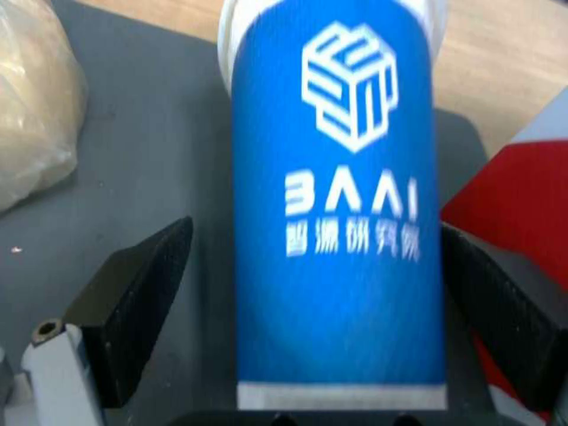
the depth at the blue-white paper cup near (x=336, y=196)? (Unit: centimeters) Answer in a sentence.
Measured from the camera, the blue-white paper cup near (x=336, y=196) is 7.4 cm away.

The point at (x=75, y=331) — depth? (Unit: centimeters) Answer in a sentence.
From where the picture was taken, the point at (x=75, y=331) is about 6.8 cm away.

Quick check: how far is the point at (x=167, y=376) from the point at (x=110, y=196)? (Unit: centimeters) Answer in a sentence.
The actual distance between the point at (x=167, y=376) and the point at (x=110, y=196) is close to 6.3 cm.

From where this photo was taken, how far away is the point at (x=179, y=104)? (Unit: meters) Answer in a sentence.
The distance from the camera to the point at (x=179, y=104) is 0.148 m.

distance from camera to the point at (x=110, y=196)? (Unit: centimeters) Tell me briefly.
The depth of the point at (x=110, y=196) is 12.4 cm.

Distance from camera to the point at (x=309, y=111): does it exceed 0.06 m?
yep

